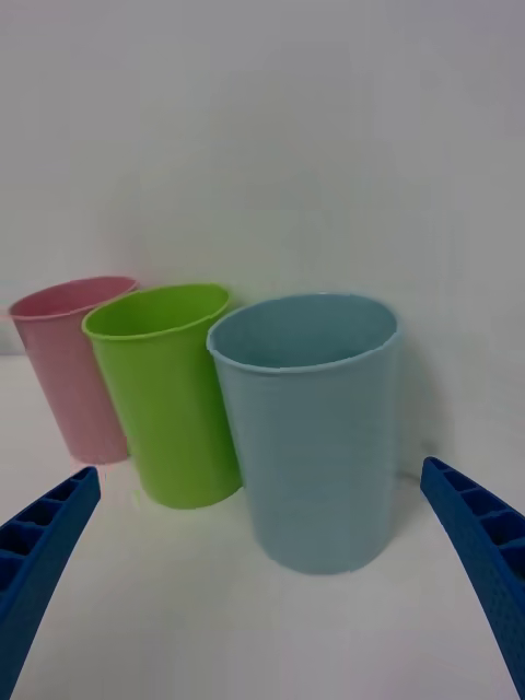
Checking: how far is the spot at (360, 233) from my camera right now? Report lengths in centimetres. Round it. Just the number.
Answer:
41
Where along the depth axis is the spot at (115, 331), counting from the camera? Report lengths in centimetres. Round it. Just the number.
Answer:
51
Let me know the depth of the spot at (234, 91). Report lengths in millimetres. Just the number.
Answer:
417
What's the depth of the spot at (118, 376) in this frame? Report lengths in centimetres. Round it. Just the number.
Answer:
43
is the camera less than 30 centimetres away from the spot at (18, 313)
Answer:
no
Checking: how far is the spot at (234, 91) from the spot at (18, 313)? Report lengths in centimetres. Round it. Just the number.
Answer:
38
